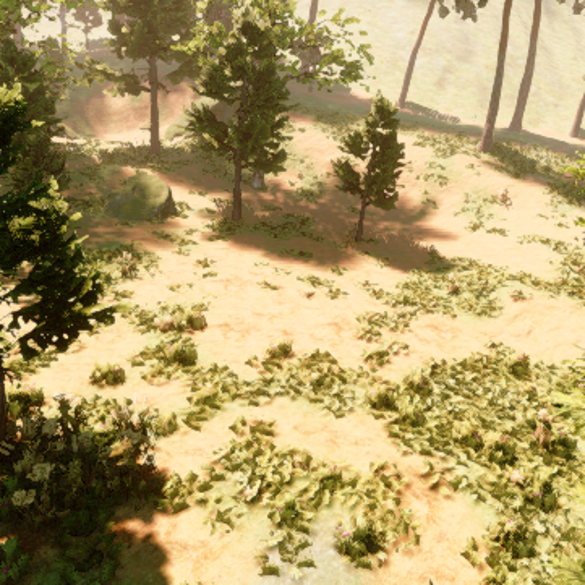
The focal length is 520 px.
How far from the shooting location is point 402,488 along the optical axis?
30.8ft

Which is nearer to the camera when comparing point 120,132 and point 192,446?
point 192,446

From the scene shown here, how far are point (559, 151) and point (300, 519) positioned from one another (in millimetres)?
34179

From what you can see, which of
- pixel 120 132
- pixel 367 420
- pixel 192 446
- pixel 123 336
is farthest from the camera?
pixel 120 132

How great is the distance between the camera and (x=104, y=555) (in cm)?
812

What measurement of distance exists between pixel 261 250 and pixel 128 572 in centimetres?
1341

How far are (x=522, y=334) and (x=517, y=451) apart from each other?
526 cm

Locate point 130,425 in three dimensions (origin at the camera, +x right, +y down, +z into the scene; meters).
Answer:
(-2.88, 2.36, 10.42)

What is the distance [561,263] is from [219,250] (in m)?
13.2

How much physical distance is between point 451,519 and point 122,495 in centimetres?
533

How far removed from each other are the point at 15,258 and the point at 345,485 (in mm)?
6450

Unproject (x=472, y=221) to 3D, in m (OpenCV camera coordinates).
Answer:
(9.09, -3.60, 24.87)

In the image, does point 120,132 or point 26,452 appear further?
point 120,132

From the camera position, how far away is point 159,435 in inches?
411

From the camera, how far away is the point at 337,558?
26.5 ft

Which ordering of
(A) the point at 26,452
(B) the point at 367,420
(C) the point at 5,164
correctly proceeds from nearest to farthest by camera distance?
(C) the point at 5,164
(A) the point at 26,452
(B) the point at 367,420

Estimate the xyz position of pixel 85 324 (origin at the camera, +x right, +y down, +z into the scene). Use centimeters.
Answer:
(-324, 45, 897)

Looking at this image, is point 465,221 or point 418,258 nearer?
point 418,258

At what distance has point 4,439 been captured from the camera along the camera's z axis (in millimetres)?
9555

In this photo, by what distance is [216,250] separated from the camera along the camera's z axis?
19748mm

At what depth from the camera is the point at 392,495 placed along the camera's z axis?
30.2 ft

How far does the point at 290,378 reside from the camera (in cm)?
1220

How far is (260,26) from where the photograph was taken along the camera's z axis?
19.3 metres
